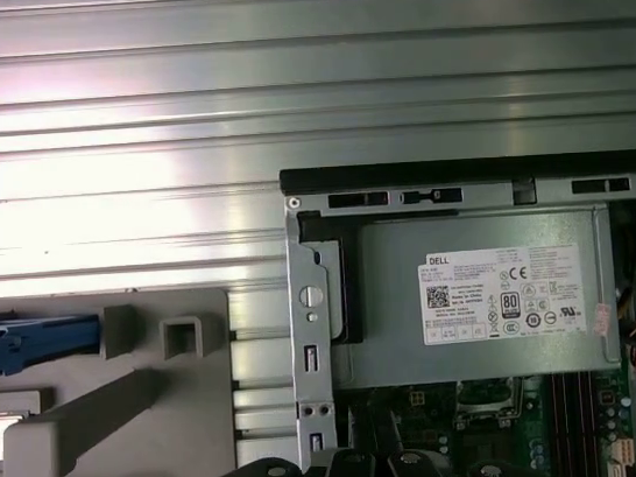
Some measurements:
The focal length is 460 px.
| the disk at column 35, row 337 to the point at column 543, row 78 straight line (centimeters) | 41.5 |
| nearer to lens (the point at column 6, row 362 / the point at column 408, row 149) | point at column 6, row 362 |
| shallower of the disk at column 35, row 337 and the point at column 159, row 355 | disk at column 35, row 337 |
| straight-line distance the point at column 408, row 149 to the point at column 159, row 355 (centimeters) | 26.1 |
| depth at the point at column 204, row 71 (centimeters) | 39.0 |
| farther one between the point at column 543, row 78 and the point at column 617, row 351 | point at column 543, row 78 |
